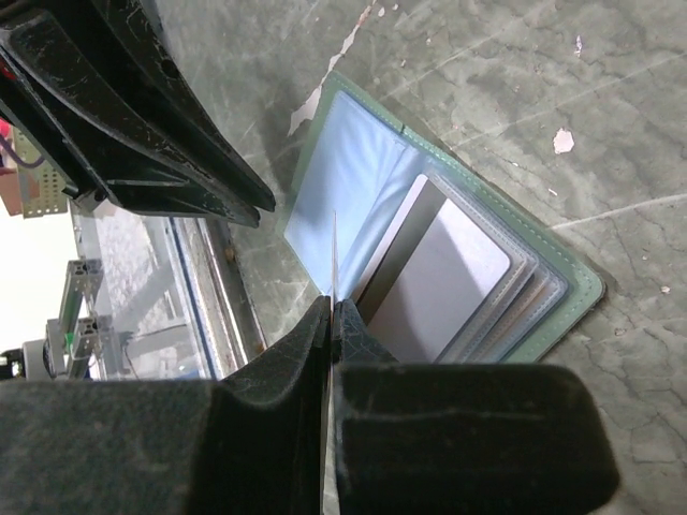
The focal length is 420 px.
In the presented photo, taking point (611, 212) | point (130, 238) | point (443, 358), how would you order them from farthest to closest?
point (130, 238), point (443, 358), point (611, 212)

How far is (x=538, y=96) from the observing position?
0.146m

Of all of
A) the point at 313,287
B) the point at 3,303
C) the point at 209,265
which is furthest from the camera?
the point at 3,303

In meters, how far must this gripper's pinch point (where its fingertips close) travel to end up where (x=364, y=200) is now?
0.064

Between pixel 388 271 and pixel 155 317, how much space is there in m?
0.400

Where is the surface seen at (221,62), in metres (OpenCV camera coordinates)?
(-0.101, -0.149, 0.327)

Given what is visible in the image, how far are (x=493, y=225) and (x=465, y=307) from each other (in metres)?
0.030

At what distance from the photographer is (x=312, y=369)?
8.7 cm

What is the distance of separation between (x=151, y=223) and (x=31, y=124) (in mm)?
300

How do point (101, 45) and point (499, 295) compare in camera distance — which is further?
point (101, 45)

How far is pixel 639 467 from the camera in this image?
0.128 meters

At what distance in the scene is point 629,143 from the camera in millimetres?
126

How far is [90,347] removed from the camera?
76.9 cm

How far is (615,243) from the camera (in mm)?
130

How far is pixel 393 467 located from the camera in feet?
0.097

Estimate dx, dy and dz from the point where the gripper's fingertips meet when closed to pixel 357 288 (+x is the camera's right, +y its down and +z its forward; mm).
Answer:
(6, -1, 47)

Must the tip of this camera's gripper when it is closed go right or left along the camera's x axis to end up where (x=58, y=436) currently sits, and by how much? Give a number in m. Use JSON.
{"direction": "left", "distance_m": 0.019}

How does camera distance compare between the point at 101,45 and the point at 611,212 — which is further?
the point at 101,45

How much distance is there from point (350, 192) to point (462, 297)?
8.1cm

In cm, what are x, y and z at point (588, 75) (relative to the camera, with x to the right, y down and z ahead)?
(7.6, -5.7, 13.3)

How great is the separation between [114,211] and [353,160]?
547 mm

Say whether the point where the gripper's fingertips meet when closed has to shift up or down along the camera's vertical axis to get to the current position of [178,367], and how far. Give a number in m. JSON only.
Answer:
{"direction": "down", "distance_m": 0.101}

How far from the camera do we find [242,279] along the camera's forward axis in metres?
0.317

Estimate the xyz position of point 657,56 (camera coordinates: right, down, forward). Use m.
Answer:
(0.088, -0.057, 0.120)

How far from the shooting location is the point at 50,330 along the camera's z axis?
925 mm

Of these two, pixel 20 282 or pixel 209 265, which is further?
pixel 20 282

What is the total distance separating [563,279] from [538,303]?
1.1cm
